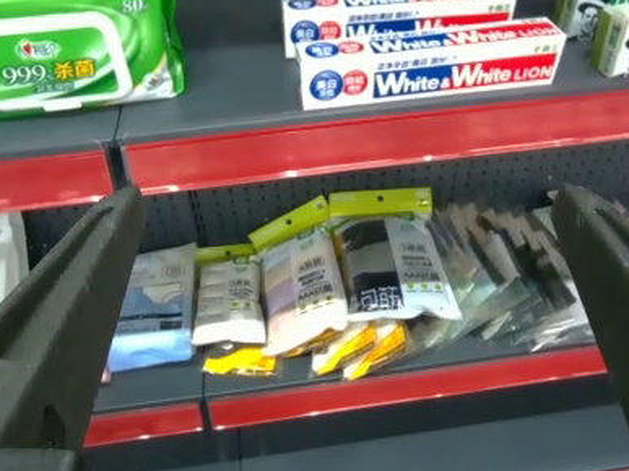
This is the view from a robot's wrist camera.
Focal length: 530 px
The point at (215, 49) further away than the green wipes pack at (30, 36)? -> Yes.
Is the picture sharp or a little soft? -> a little soft
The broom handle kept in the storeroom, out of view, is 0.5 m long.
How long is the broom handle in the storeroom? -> 0.5 m
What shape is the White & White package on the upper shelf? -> long rectangular box
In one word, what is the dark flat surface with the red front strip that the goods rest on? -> shelf
